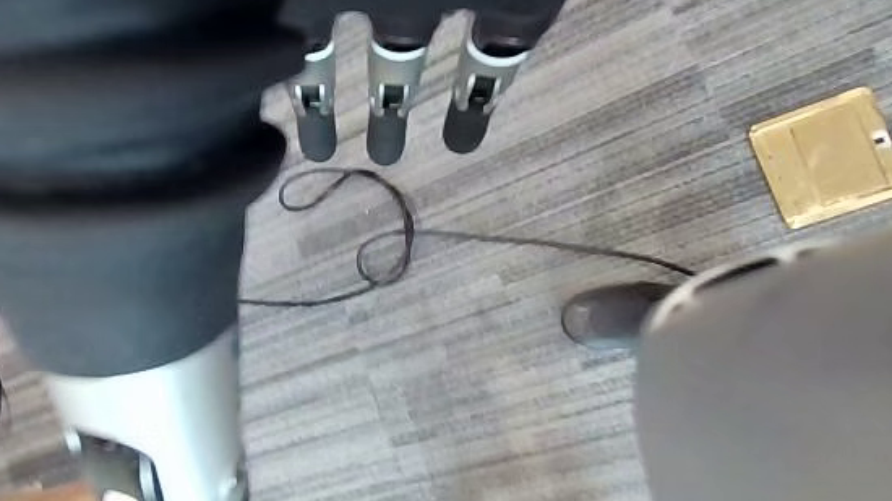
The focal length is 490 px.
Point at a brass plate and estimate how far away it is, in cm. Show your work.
Position in the image: (831, 151)
Edge pixels: (809, 106), (848, 212)
Size in pixels = sqrt((848 - 809)**2 + (212 - 106)**2) = 113 px
True size ~ 12.2 cm
Distance from the camera = focal length * true size / size in pixels = 490 * 12.2 / 113 = 52.9 cm
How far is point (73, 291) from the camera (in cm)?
6.1
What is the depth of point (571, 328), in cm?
59.3
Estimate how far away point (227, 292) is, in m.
0.075
